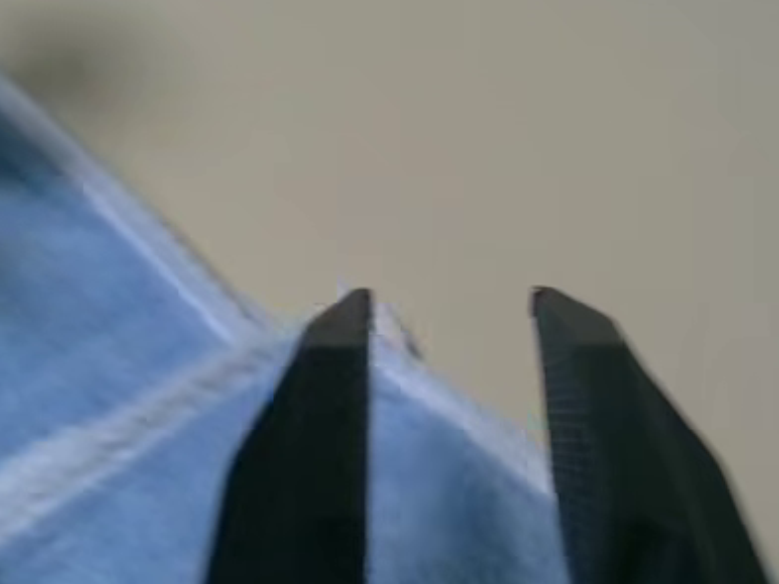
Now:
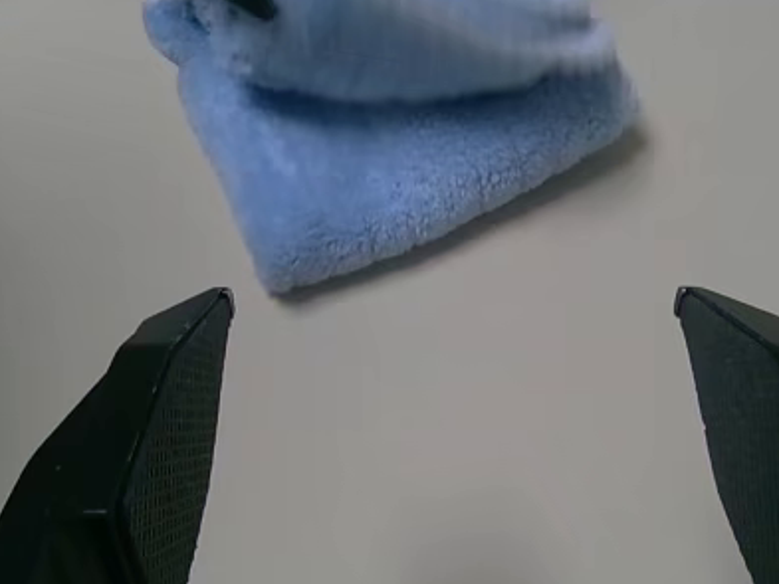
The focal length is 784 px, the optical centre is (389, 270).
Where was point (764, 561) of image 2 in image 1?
on the gripper
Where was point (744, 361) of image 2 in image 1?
on the gripper
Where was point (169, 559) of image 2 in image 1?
on the gripper
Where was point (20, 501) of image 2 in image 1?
on the gripper
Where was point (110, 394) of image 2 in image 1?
on the gripper
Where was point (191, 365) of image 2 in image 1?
on the gripper
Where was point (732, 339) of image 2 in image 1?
on the gripper
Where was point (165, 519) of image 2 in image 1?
on the gripper
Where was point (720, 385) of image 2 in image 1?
on the gripper
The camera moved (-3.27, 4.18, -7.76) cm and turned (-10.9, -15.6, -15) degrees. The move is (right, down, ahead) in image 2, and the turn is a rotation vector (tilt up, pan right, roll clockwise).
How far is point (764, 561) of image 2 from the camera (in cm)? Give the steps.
Match in image 1: it moves with the camera, so can't triangulate
Depth ≈ 9.4 cm
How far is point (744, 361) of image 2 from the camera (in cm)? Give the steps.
Match in image 1: it moves with the camera, so can't triangulate
Depth ≈ 10.4 cm
